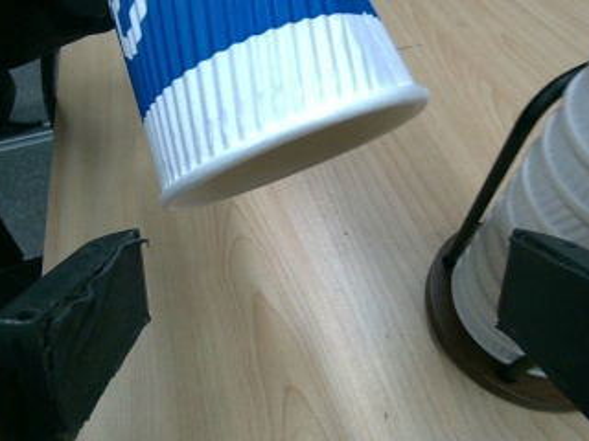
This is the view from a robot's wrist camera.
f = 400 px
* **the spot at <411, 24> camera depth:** 40.0 cm
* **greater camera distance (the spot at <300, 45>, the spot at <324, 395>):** the spot at <324, 395>
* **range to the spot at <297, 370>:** 21.1 cm
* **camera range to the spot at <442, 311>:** 21.6 cm
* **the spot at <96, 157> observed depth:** 30.8 cm
